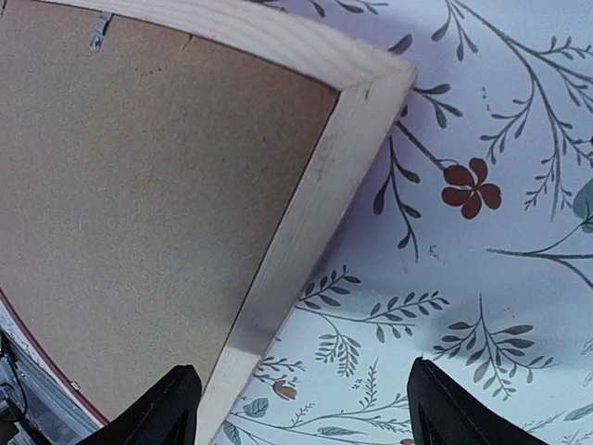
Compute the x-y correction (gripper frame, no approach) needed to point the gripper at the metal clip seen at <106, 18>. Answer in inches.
To line the gripper up with the metal clip seen at <106, 18> in its own frame, it should move 3.5in to the left and 5.0in up.
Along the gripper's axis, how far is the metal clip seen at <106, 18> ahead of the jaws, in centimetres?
The along-axis distance from the fingertips to the metal clip seen at <106, 18> works out to 7.1cm.
